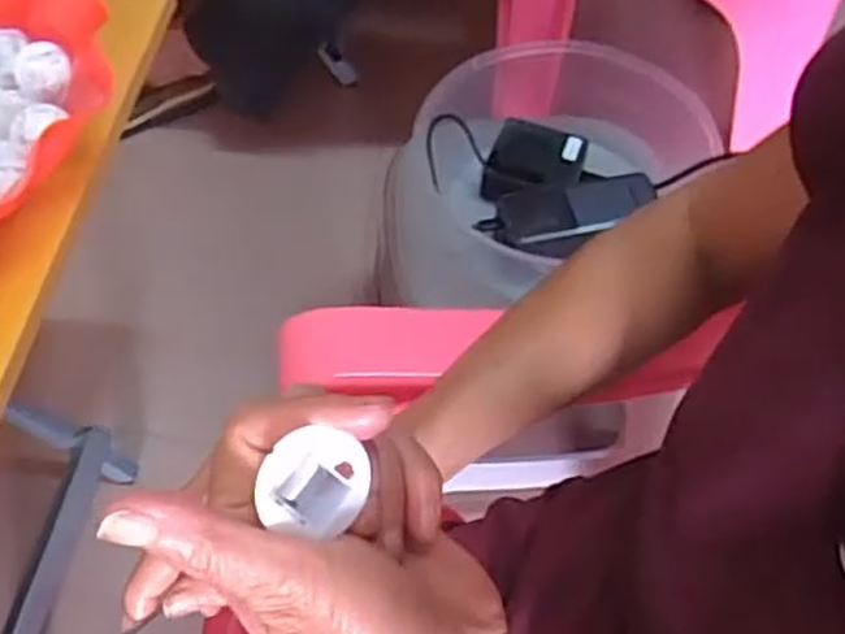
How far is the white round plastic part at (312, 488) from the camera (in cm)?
24.7
